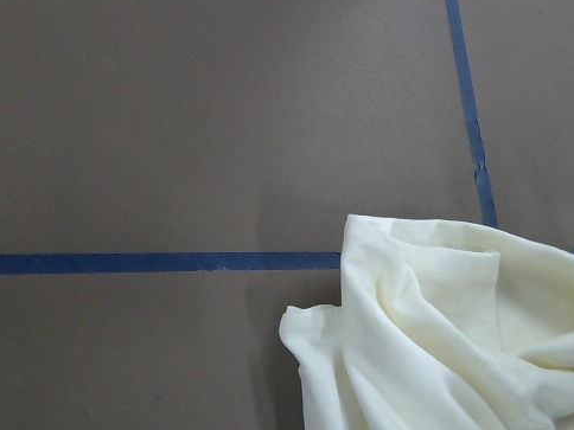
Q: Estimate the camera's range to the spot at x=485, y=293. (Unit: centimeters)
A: Approx. 29.1 cm
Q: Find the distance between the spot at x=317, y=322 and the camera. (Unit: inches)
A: Approx. 11.2 in
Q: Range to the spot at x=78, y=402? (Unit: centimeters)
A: Approx. 26.9 cm
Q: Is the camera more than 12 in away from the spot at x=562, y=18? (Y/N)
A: Y
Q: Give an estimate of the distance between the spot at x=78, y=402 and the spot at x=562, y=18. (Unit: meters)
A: Approx. 0.409 m
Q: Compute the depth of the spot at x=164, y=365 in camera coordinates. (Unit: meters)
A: Approx. 0.280 m
